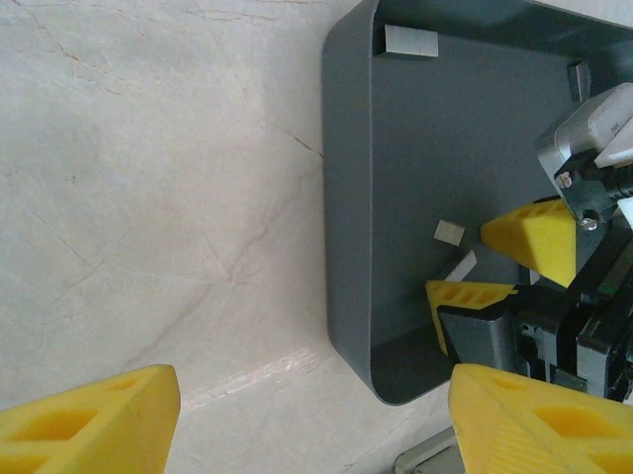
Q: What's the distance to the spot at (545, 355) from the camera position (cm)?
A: Somewhere near 15.9 centimetres.
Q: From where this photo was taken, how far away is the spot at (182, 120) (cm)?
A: Looks like 14.6 centimetres.
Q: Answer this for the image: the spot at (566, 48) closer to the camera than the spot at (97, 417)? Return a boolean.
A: false
